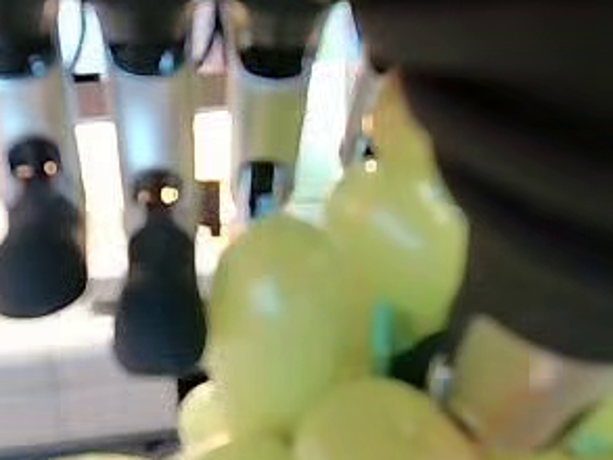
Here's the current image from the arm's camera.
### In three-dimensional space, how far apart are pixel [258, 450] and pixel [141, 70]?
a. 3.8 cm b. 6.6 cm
b

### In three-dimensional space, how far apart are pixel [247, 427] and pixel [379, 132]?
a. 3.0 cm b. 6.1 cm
b

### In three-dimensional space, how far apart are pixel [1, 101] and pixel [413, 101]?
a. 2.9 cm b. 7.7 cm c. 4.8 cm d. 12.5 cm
b

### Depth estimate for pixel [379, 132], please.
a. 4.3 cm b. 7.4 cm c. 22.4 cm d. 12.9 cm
d

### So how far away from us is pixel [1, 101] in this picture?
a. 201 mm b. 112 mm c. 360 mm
b

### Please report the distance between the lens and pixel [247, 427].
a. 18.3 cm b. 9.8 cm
b

